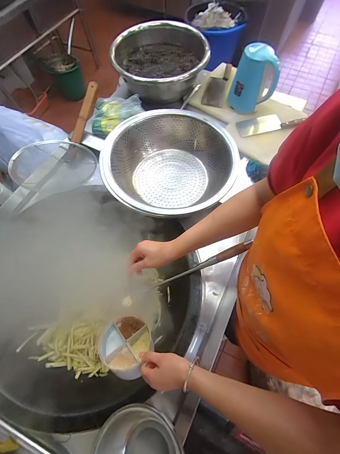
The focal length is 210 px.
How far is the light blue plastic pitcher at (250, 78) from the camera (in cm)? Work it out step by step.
Edge pixels: (266, 43), (242, 114)
Actual size: about 33.6 cm
Size in the image = sqrt((266 - 242)^2 + (114 - 43)^2) = 75 px
Depth = focal length * actual size / size in the image = 210 * 33.6 / 75 = 94.1 cm
